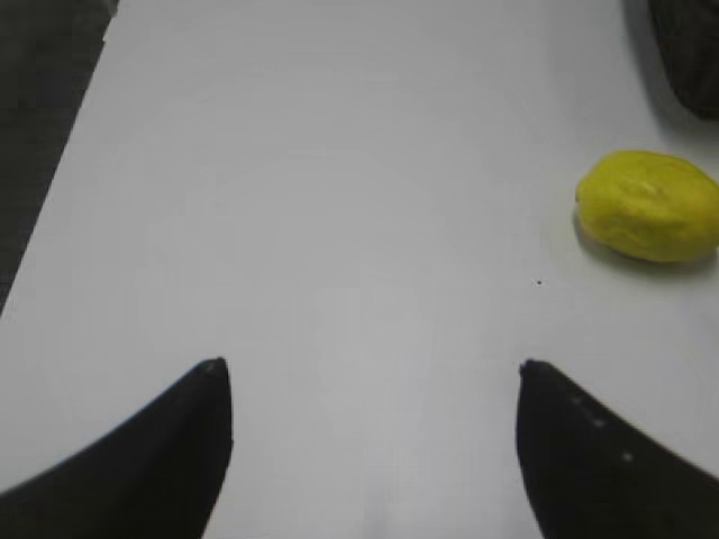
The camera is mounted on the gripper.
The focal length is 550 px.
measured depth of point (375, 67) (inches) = 17.6
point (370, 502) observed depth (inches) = 11.4
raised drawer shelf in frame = no
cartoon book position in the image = not found
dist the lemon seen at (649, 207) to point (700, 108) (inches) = 5.1
